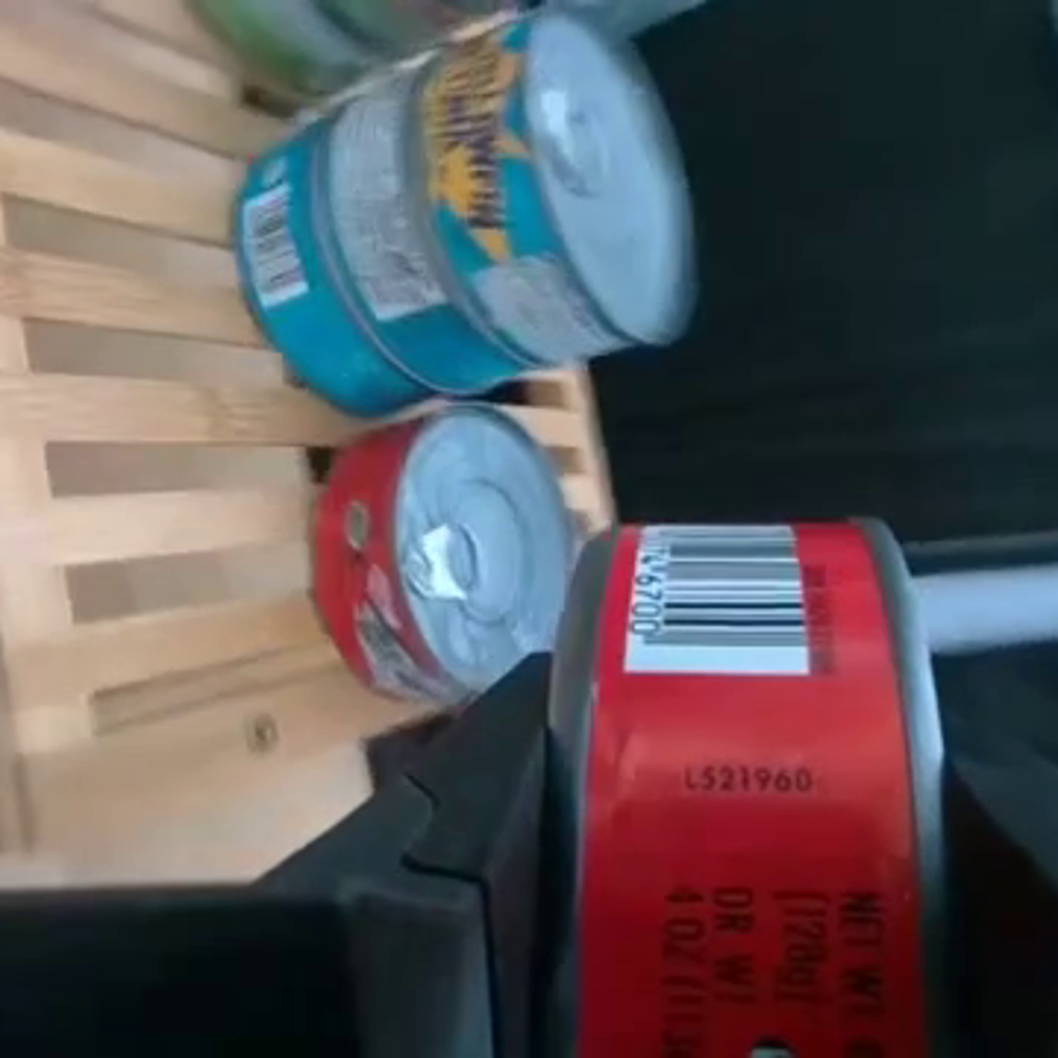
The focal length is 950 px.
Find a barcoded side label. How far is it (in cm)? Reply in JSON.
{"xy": [718, 606], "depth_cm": 9.1}
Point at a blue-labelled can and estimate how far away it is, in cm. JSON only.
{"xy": [542, 127], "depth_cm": 21.2}
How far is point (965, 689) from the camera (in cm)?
113.4
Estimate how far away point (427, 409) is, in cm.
27.4
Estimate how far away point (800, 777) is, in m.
0.08
